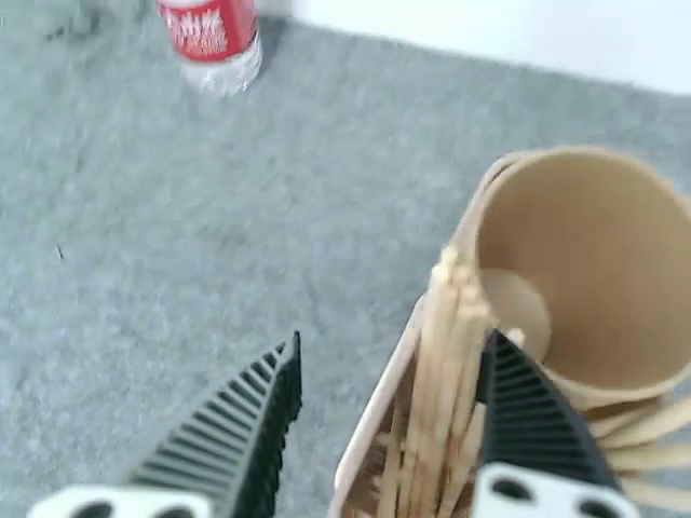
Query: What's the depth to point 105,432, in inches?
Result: I'd estimate 11.1 inches.
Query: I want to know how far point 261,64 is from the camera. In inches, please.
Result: About 13.4 inches from the camera.
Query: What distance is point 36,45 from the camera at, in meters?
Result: I'd say 0.343 meters.
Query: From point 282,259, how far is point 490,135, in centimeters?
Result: 16.1 centimeters
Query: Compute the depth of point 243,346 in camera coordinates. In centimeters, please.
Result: Depth: 29.3 centimeters.
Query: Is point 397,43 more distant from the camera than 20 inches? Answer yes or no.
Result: no
